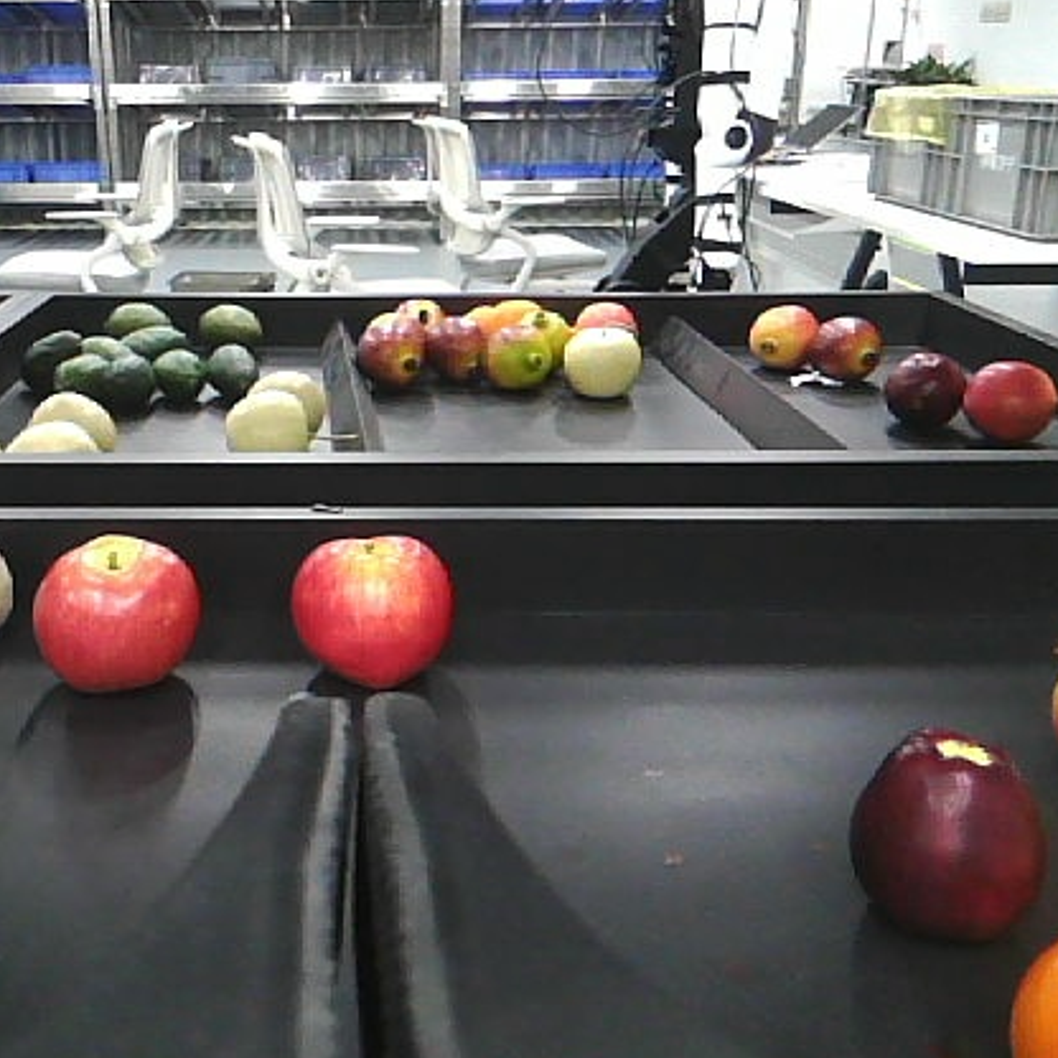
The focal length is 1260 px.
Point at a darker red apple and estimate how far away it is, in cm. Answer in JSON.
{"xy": [372, 598], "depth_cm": 74.0}
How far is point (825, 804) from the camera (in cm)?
64.7
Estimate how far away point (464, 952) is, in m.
0.075
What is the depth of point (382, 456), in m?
0.969
